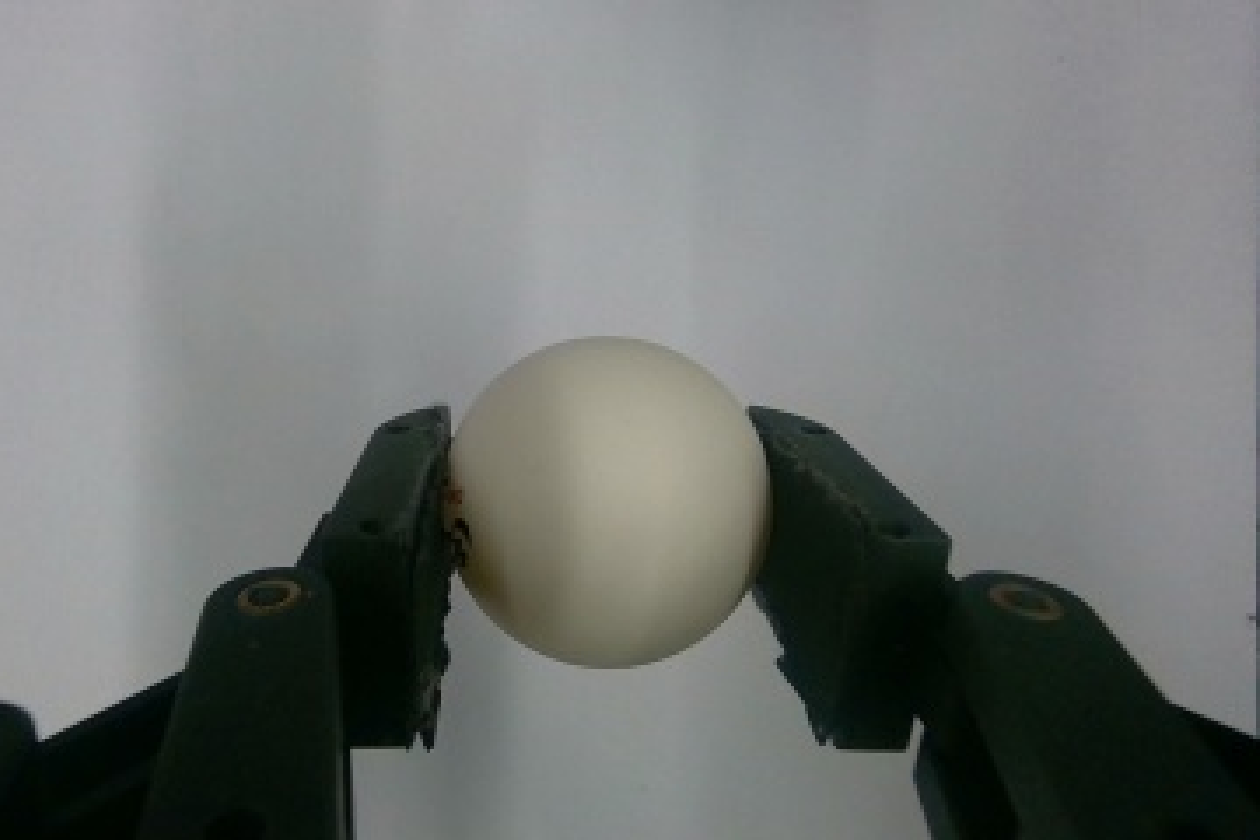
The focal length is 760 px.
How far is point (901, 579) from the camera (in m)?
0.061
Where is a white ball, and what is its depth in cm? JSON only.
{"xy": [607, 509], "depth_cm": 7.1}
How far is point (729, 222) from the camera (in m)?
0.227
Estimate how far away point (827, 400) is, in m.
0.225
